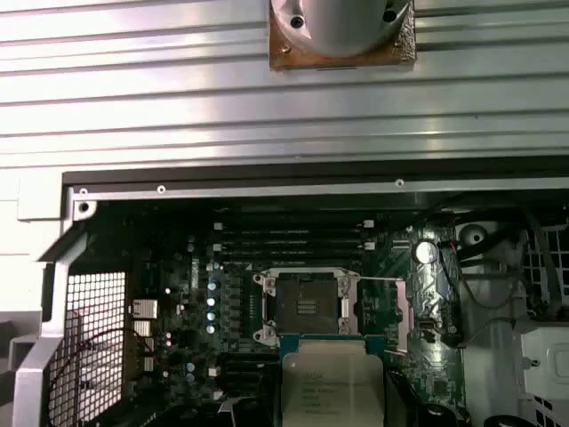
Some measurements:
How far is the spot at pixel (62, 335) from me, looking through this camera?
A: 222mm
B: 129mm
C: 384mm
A
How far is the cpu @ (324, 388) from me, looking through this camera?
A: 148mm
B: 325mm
A
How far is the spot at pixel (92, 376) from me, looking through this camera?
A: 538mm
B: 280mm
B
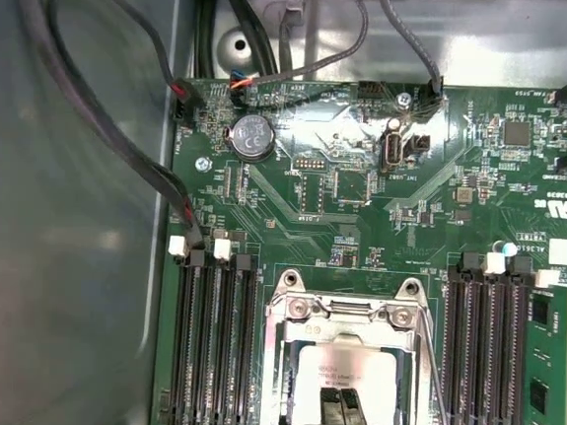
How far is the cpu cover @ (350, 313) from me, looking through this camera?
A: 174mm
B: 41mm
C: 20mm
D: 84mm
A
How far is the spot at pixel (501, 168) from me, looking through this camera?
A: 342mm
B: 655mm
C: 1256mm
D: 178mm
D
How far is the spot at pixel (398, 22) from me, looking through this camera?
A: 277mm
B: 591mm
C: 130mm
C
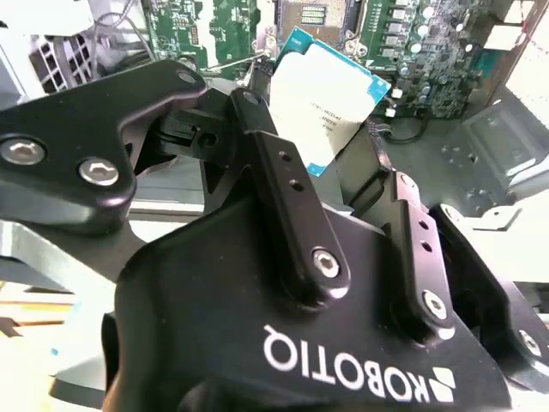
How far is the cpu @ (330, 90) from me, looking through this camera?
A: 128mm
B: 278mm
A
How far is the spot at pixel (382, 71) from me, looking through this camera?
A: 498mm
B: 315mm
B
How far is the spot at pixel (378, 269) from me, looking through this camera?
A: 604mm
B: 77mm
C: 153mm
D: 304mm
B
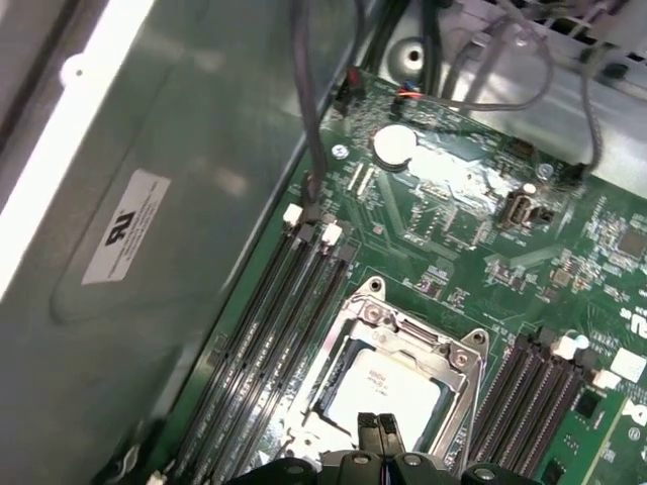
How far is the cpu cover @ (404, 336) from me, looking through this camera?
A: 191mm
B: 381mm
A
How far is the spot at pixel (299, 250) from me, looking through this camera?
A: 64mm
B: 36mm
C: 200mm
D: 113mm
C
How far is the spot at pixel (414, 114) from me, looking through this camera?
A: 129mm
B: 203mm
B
